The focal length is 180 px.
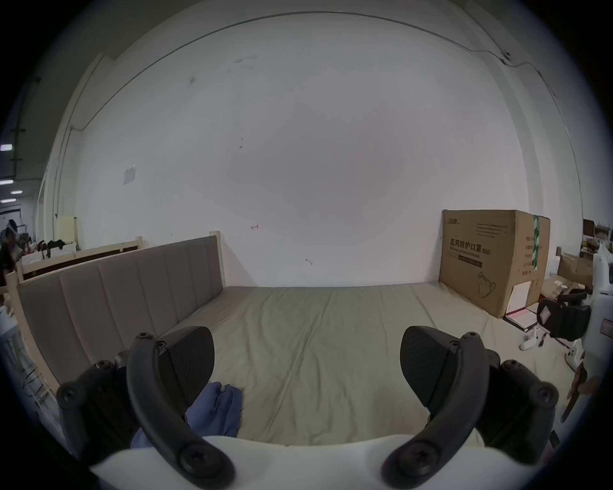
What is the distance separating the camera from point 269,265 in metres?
1.132

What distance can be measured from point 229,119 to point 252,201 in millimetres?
654

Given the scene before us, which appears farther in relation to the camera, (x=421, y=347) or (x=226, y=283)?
(x=226, y=283)

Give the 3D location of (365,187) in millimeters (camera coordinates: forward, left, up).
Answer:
(1022, -354, 352)

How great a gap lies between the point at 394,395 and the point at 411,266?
0.924 metres

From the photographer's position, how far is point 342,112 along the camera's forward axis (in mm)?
953

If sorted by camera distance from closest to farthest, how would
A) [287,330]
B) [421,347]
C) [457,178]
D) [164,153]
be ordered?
[421,347]
[287,330]
[457,178]
[164,153]

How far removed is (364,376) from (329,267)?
0.745 m

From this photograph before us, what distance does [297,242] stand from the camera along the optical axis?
43.24 inches

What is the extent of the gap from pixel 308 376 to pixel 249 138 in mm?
1280

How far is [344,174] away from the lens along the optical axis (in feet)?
3.345

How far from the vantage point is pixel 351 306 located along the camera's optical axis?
833 millimetres

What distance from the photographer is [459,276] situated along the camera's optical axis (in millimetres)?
836

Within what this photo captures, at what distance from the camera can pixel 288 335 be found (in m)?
0.620

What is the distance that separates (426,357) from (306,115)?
50.12 inches

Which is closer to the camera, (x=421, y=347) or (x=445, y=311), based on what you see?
(x=421, y=347)

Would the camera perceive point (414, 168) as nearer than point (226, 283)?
Yes

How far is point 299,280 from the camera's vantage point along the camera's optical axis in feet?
3.717

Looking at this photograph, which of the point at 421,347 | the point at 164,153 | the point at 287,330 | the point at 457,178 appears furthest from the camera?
the point at 164,153

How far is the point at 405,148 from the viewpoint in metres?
0.958

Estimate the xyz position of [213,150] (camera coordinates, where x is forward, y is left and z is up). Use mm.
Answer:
(1046, 648, 662)

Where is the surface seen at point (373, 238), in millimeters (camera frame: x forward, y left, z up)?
(1063, -408, 47)

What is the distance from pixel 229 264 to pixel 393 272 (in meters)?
1.087
